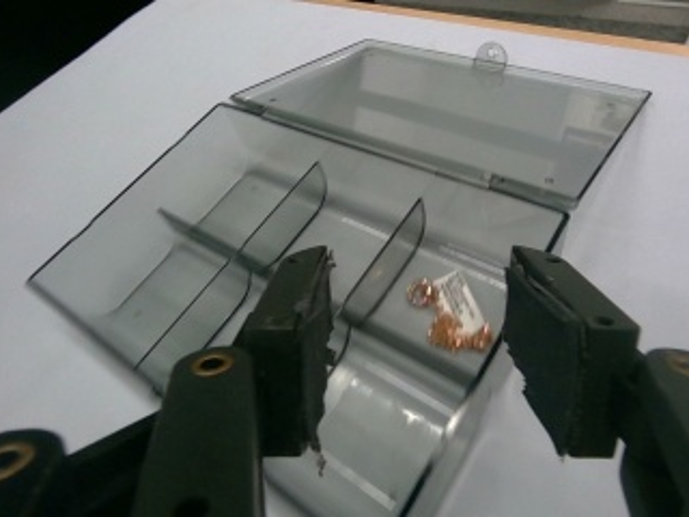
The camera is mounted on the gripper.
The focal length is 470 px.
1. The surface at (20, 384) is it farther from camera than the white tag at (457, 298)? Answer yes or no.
Yes.
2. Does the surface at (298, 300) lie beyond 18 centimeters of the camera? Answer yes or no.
No.
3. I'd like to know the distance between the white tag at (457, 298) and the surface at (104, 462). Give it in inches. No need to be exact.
6 inches.
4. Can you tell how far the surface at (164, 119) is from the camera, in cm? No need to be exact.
34 centimeters.
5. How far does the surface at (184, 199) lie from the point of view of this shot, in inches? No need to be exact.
10 inches.
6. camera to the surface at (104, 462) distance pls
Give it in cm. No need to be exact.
6 centimeters.
